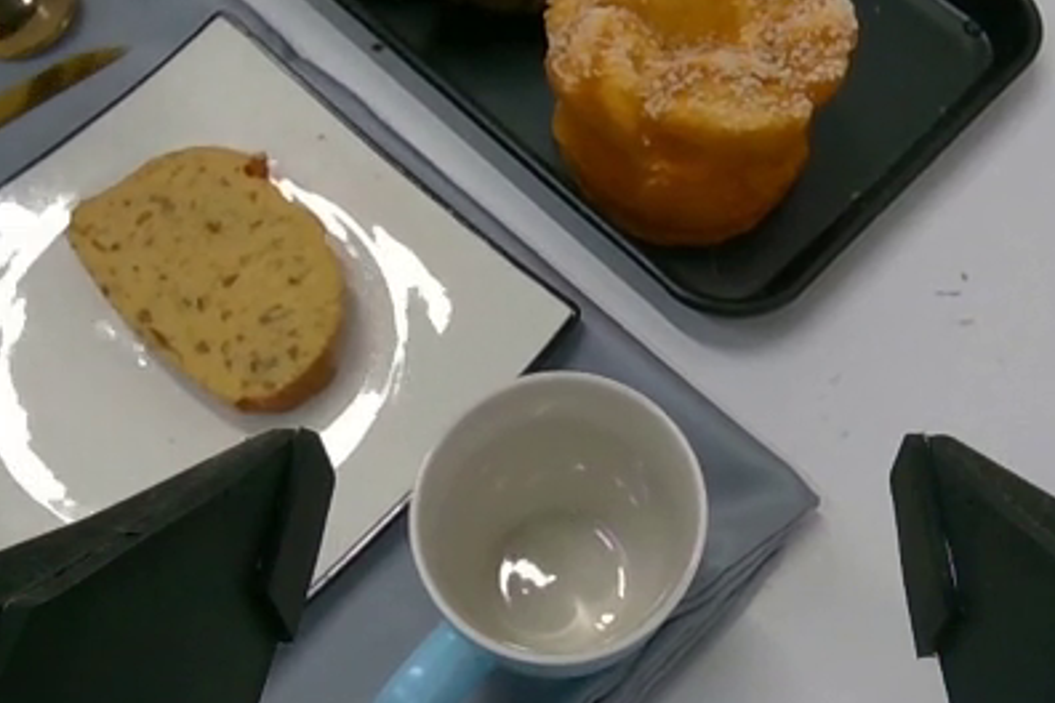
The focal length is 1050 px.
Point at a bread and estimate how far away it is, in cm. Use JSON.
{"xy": [211, 264], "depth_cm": 39.0}
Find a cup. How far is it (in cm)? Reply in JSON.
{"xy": [560, 496], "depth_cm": 36.1}
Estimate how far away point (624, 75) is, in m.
0.380
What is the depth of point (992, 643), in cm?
11.4
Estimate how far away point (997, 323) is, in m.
0.440
